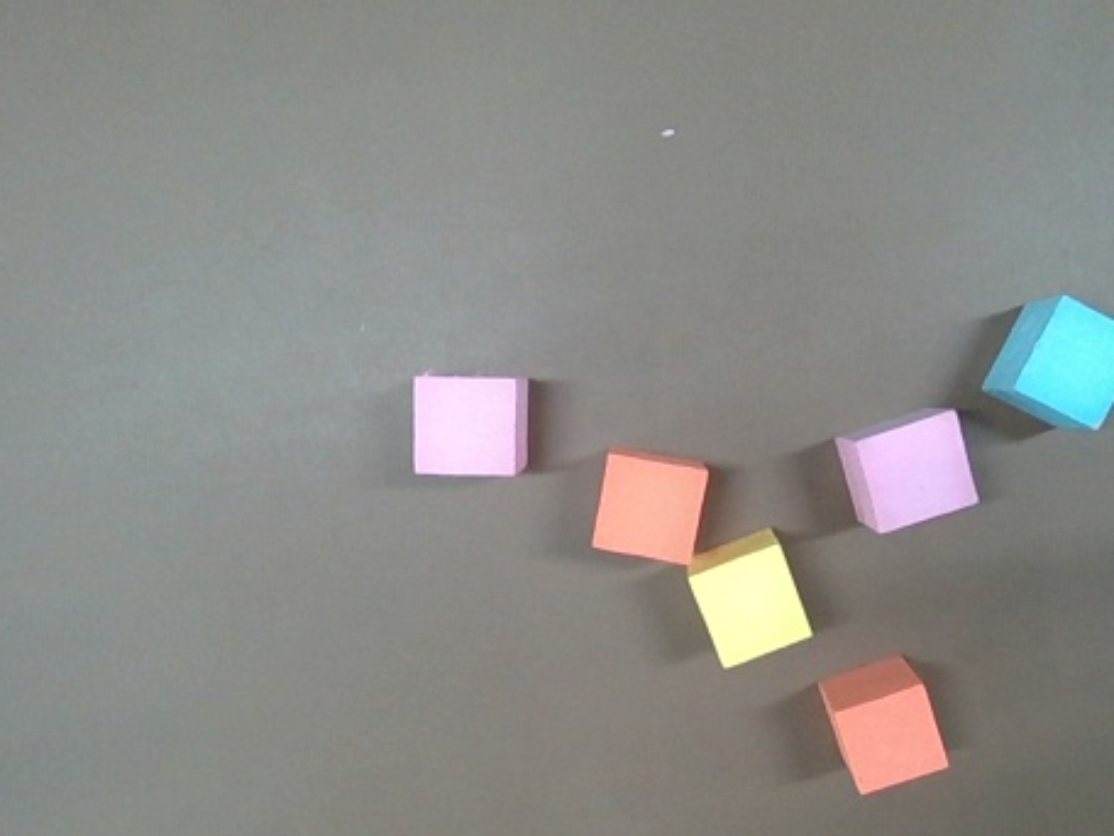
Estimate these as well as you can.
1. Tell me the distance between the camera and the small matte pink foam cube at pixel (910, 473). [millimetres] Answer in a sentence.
From the viewpoint of this photo, the small matte pink foam cube at pixel (910, 473) is 575 mm away.
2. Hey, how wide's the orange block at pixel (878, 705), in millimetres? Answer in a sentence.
To grasp the orange block at pixel (878, 705), the gripper must open about 63 mm.
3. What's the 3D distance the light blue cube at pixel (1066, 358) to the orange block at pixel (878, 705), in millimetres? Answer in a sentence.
The 3D distance between the light blue cube at pixel (1066, 358) and the orange block at pixel (878, 705) comes to 239 mm.
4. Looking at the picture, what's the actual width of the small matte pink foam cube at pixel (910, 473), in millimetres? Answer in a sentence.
The estimated width of the small matte pink foam cube at pixel (910, 473) is 73 mm.
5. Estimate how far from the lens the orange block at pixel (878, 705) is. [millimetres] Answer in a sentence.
The z-distance from the camera to the orange block at pixel (878, 705) is 594 mm.
